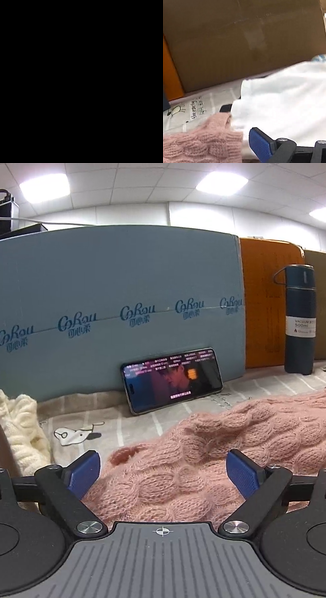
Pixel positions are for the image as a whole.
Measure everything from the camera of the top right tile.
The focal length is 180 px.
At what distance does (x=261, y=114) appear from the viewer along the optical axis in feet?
0.85

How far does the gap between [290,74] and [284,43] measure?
0.535 ft

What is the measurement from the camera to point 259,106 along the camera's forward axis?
28.2 cm

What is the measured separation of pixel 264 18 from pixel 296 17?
8.7 cm

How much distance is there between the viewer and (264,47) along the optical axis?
0.46m

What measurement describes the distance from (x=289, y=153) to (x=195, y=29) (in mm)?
409

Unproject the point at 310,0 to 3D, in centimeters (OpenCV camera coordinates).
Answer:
(18.2, -20.8, 42.0)

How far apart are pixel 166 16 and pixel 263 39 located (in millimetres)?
249

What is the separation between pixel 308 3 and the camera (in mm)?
422

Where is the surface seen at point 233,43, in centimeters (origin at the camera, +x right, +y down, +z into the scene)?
(-2.5, -9.5, 44.8)

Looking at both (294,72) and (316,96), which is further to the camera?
(294,72)

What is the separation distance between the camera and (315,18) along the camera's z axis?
437 mm

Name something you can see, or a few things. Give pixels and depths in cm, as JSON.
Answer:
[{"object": "folded white garment", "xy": [307, 100], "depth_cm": 25.4}]

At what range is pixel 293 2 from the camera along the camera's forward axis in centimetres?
42.2

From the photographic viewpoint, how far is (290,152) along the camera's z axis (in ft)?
0.27

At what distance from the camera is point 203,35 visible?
433 mm

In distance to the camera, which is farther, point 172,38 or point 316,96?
point 172,38
